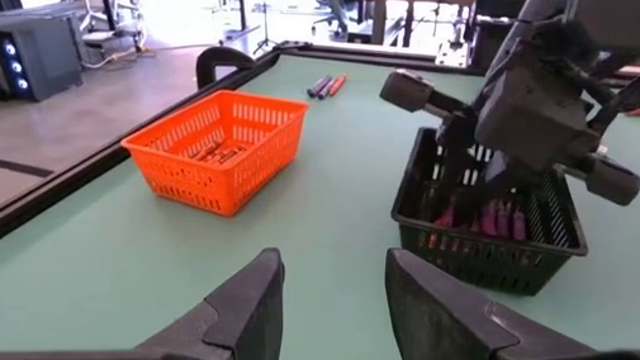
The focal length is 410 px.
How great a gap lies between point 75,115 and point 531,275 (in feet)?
8.830

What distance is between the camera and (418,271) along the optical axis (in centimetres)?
8.9

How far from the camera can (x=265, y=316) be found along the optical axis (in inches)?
3.02

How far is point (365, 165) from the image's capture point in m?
0.460

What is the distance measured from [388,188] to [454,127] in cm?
11.6

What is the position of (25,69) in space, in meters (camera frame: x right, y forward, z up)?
(-1.825, 2.449, 0.689)

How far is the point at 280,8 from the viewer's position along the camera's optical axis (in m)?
3.548

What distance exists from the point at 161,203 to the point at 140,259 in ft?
0.262

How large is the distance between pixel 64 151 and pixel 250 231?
2.056 meters

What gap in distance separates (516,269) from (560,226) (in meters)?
0.043

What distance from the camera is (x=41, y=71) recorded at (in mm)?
2546

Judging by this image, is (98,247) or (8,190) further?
(8,190)

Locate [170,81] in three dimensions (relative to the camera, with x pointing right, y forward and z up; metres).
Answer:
(-1.079, 2.919, 0.705)

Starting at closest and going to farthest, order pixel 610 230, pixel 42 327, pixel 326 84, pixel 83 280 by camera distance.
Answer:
pixel 42 327 < pixel 83 280 < pixel 610 230 < pixel 326 84

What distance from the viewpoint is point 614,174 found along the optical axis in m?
0.286

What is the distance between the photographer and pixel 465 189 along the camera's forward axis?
1.071 ft

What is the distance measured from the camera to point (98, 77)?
3005 millimetres

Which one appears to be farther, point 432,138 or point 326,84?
point 326,84

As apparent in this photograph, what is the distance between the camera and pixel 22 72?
2469 mm

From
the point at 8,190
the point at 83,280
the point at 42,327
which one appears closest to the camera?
the point at 42,327

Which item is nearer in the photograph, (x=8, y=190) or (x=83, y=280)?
(x=83, y=280)

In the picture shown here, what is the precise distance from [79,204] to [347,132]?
320mm

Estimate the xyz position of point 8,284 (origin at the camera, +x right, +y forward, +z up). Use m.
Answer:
(-0.233, 0.288, -0.078)
